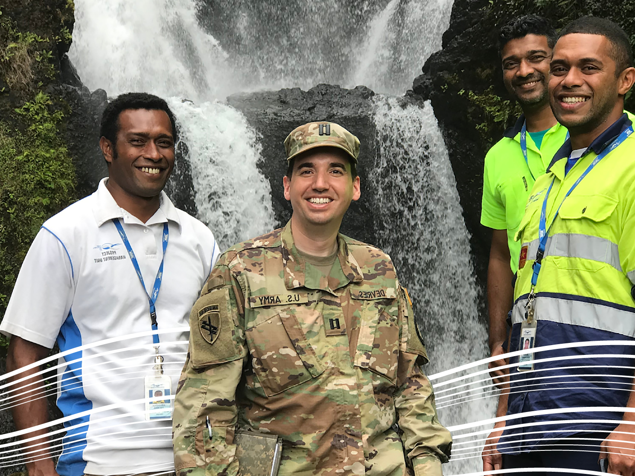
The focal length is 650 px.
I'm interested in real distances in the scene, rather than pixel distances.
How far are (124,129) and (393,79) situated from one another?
1293 cm

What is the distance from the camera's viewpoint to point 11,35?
29.9ft

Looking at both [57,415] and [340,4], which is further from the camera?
[340,4]

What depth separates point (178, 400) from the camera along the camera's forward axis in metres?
2.36

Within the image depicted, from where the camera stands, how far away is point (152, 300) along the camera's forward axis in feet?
9.40

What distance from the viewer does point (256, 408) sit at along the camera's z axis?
2456 millimetres

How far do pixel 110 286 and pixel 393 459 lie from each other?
1380mm

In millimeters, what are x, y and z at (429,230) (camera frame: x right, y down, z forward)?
(1713, -107, 10010)

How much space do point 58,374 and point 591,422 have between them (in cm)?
221

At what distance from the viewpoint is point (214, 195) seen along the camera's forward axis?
9.28 metres

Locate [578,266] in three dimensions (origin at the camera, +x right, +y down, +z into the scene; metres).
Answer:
(1.05, 0.12, 2.65)

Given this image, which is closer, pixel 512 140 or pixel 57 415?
pixel 512 140

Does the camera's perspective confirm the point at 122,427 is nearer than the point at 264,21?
Yes

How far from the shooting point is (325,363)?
8.09 feet

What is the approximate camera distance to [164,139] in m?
3.15

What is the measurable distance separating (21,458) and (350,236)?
286 inches

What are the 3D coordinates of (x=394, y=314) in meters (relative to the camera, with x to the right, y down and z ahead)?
(0.31, 0.31, 2.64)

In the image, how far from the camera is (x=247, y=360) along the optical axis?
2483 mm

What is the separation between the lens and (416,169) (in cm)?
1023

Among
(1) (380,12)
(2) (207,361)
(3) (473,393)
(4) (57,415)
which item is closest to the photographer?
(2) (207,361)

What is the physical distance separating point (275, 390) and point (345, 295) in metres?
0.46

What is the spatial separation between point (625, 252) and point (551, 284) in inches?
12.7

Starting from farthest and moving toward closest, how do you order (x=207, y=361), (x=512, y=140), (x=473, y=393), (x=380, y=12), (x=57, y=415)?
(x=380, y=12)
(x=473, y=393)
(x=57, y=415)
(x=512, y=140)
(x=207, y=361)
